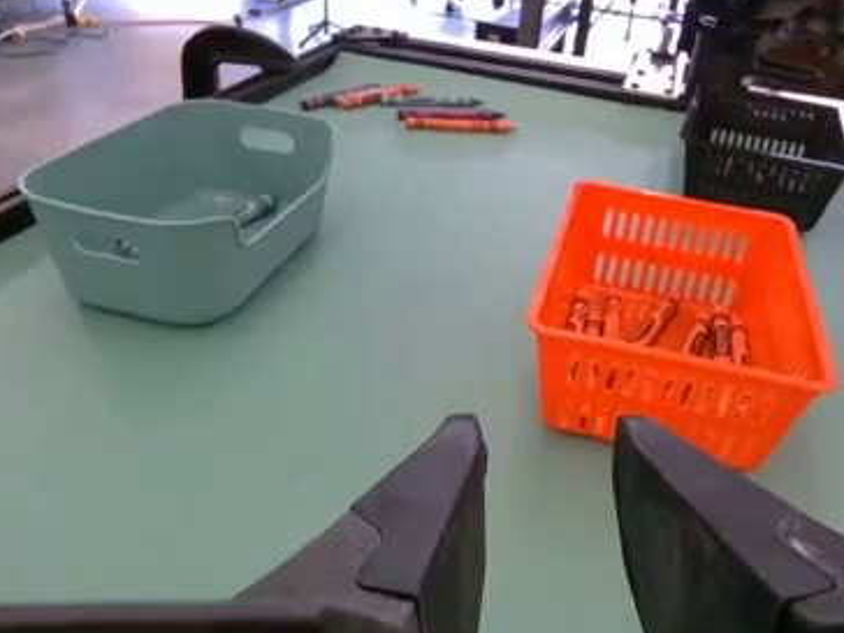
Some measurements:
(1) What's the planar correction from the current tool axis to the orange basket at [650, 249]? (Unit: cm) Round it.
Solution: right 8 centimeters / down 5 centimeters
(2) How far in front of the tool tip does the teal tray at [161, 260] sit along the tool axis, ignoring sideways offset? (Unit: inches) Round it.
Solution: about 9 inches
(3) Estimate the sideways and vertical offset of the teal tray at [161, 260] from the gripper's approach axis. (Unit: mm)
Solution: left 159 millimeters / down 36 millimeters
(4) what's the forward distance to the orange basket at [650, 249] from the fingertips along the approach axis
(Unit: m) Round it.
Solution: about 0.32 meters
